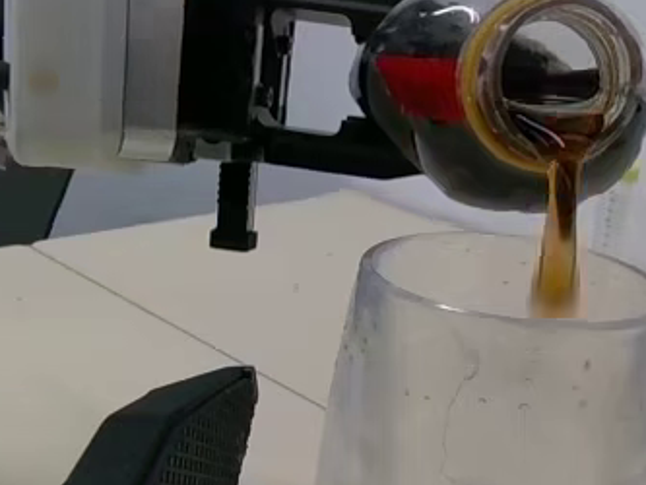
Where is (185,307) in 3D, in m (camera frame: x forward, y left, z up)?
(0.576, 0.100, -0.049)

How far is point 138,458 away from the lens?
0.072m

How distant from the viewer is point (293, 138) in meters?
0.200

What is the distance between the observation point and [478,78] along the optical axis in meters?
0.133

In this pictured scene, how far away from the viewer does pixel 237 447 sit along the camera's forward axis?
0.316 ft

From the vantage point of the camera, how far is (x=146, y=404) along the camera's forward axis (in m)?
0.083

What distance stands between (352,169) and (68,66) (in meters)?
0.071

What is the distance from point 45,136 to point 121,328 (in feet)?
1.262

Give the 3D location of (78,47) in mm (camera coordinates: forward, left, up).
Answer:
(163, 48, 38)

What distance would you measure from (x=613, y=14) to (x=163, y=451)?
10.6 centimetres

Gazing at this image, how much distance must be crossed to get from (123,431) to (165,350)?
44.0 centimetres

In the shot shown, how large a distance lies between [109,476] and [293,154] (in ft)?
0.456

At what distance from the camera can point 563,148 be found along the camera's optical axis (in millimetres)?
136

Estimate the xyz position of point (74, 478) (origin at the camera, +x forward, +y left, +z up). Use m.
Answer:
(0.070, 0.022, -0.021)

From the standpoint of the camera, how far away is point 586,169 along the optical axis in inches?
5.47

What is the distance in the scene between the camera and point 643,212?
67.3 cm

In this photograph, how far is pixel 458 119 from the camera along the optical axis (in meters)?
0.139
